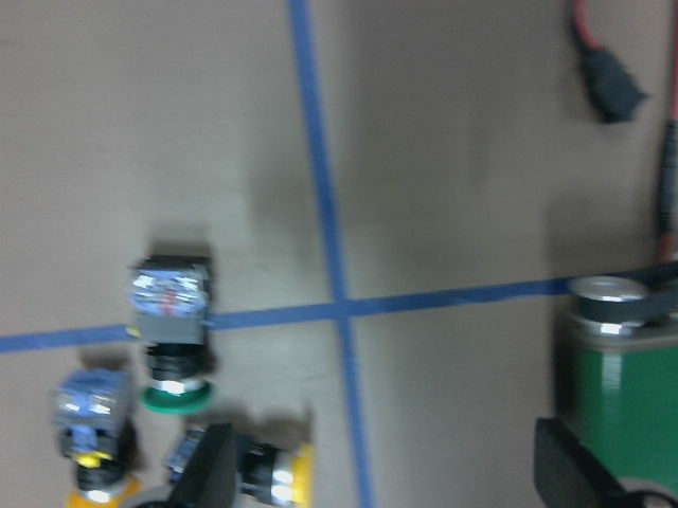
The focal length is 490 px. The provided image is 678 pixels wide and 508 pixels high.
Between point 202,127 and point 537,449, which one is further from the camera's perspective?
point 202,127

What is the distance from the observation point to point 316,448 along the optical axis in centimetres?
30.9

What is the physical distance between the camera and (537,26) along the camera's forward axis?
250 millimetres

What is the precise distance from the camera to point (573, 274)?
11.23 inches

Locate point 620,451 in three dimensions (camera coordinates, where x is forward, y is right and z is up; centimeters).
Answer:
(23.4, 13.3, -9.4)

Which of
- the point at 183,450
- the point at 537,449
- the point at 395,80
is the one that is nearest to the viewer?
the point at 537,449

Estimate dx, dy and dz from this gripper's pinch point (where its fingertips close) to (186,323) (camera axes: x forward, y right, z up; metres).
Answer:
(0.092, -0.092, 0.023)

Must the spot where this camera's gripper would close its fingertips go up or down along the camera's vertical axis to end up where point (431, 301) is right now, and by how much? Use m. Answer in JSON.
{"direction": "up", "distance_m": 0.031}

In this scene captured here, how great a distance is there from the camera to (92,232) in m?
0.267

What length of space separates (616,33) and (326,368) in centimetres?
24.0

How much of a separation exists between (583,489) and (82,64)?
0.892 feet

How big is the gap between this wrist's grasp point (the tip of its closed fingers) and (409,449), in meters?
0.168

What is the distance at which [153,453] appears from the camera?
0.304 meters

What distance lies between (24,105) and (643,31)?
319 millimetres

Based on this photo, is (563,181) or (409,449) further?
(409,449)

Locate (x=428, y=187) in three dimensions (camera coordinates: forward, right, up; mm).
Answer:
(269, 47, 37)

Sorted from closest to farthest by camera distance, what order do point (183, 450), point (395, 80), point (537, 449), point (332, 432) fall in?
1. point (537, 449)
2. point (395, 80)
3. point (183, 450)
4. point (332, 432)

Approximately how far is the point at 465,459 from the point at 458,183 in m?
0.178

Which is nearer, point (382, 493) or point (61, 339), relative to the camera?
point (61, 339)

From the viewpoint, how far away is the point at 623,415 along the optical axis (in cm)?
22.9

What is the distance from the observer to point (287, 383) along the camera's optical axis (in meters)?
0.296

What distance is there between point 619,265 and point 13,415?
0.368m

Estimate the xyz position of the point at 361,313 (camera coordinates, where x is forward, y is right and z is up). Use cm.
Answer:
(28.6, 1.2, -3.4)

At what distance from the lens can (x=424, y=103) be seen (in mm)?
257

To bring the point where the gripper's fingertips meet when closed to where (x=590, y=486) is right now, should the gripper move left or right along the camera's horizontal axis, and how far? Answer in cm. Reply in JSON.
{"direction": "right", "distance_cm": 4.4}

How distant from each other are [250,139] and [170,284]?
0.085 m

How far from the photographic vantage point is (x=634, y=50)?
10.03 inches
